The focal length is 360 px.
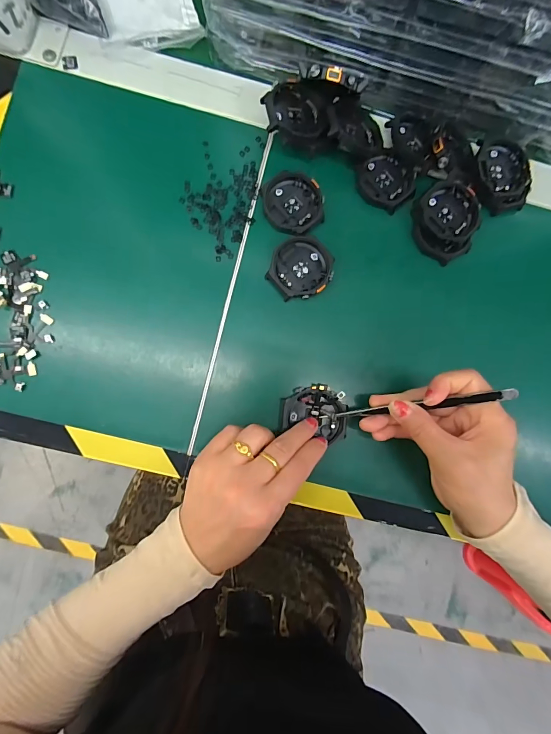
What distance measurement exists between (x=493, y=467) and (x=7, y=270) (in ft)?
1.256

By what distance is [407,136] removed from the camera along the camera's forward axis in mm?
312

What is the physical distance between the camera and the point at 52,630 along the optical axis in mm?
254

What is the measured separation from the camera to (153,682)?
0.292 meters

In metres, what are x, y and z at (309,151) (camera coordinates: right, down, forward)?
(0.027, -0.175, 0.291)

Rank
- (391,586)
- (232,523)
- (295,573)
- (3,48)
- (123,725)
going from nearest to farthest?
(232,523) → (123,725) → (3,48) → (295,573) → (391,586)

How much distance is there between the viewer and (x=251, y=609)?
13.62 inches

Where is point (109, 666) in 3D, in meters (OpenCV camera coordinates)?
(-0.119, 0.215, 0.258)

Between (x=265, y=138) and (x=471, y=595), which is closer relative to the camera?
(x=265, y=138)

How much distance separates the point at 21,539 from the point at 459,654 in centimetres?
128.6

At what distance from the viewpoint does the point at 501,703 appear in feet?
3.584

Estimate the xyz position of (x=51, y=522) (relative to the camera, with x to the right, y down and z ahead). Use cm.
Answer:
(-61.7, 42.7, 98.7)

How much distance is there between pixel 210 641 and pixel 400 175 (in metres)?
0.443

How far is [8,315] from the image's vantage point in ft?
0.914

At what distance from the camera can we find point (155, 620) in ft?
0.840

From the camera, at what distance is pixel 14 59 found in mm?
299

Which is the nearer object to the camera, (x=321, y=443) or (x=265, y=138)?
(x=321, y=443)

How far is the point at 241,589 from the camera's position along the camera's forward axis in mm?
362

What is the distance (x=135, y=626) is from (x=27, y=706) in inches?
3.25

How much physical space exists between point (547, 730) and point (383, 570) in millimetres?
656

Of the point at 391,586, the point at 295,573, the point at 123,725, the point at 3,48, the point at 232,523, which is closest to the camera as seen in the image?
the point at 232,523

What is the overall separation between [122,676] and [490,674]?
4.176 ft

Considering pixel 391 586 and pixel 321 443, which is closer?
pixel 321 443
